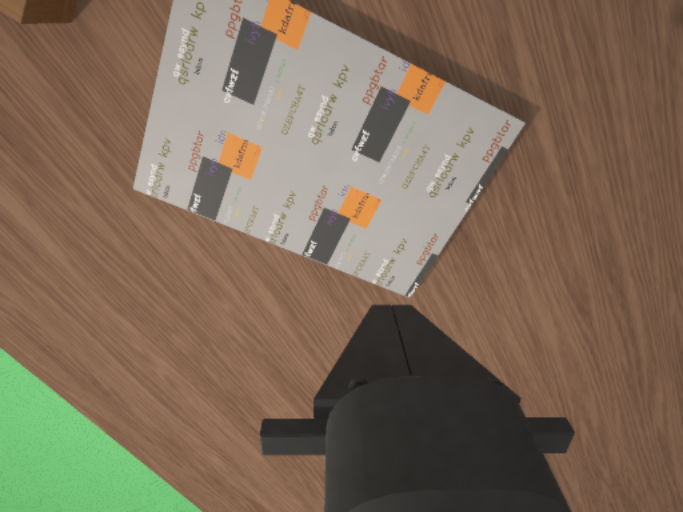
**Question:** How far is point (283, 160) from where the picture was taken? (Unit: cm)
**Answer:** 28

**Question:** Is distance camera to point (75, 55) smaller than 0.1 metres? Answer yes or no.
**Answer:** No

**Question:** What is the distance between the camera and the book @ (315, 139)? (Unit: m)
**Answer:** 0.27

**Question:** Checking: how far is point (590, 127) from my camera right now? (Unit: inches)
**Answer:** 11

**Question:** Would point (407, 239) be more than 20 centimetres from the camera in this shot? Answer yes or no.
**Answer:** Yes

